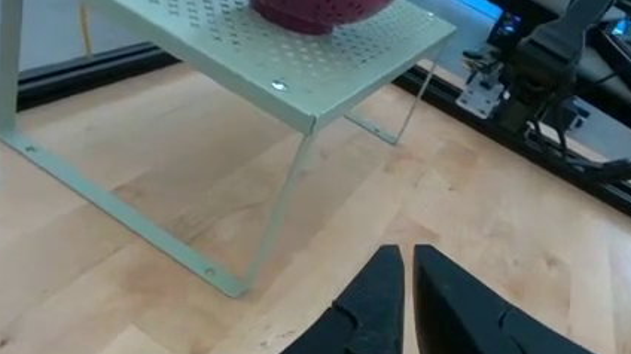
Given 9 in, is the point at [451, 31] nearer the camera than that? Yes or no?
No.
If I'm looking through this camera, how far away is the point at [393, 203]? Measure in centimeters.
About 48.1 cm.
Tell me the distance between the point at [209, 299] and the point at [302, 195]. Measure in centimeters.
About 14.7 cm.
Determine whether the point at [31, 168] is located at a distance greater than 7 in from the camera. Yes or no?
Yes.
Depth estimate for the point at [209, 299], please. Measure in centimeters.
About 32.6 cm.
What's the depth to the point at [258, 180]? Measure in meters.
About 0.439 m.
